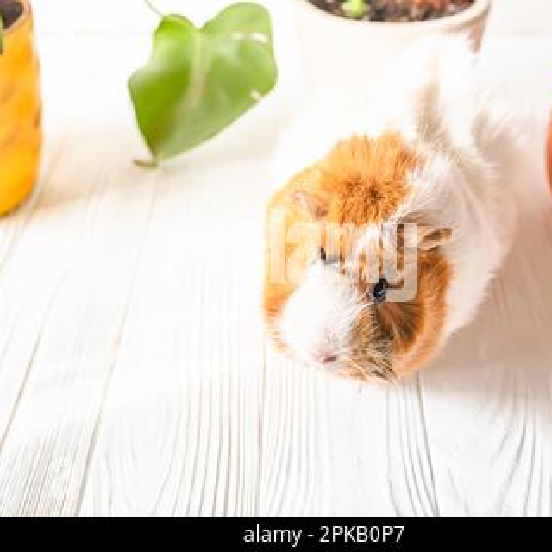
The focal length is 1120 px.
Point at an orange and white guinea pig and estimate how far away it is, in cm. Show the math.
Location: (392, 218)
Endpoints: (326, 370), (461, 42)
Size in pixels = √((461 - 326)² + (370 - 42)²) = 355 px
True size ≈ 18.6 cm
Distance from the camera = focal length · true size / size in pixels = 1120 · 18.6 / 355 = 58.7 cm
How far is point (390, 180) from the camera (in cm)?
58.1
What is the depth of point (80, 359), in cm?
65.4
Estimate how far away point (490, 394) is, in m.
0.641
